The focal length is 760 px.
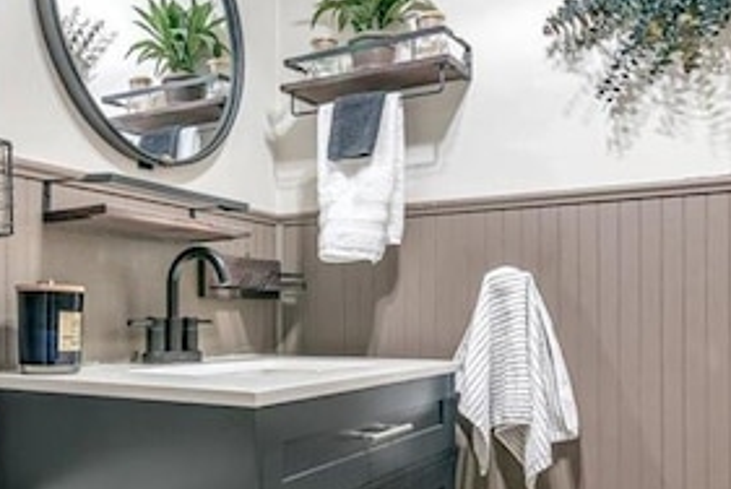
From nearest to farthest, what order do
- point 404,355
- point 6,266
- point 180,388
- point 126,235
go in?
point 180,388
point 6,266
point 126,235
point 404,355

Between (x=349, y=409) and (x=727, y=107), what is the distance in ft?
3.71

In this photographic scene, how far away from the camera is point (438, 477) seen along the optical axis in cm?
169

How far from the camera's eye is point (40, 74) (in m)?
1.52

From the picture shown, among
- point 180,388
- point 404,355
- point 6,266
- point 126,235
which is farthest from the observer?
point 404,355

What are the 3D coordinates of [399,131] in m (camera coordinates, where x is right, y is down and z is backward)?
(0.08, -0.28, -2.00)

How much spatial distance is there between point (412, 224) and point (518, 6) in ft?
1.98

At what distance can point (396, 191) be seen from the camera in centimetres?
200

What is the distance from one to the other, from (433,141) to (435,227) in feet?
0.77

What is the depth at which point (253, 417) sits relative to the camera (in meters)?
1.03

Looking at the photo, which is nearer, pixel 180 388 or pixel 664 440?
pixel 180 388

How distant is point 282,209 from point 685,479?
4.18 feet

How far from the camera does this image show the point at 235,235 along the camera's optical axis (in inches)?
72.6

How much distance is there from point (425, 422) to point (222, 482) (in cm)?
69

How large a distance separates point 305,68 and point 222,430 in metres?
1.30

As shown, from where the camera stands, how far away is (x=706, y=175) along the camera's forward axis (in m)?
1.80

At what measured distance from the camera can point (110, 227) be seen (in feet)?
5.16

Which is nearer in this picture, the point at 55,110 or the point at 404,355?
the point at 55,110

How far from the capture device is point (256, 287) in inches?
74.5

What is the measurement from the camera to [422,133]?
213cm

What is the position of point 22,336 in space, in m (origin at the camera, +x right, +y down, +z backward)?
(-0.60, 0.16, -1.27)

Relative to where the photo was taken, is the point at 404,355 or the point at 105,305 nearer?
the point at 105,305

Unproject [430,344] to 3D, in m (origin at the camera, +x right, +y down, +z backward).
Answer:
(0.16, 0.27, -2.02)
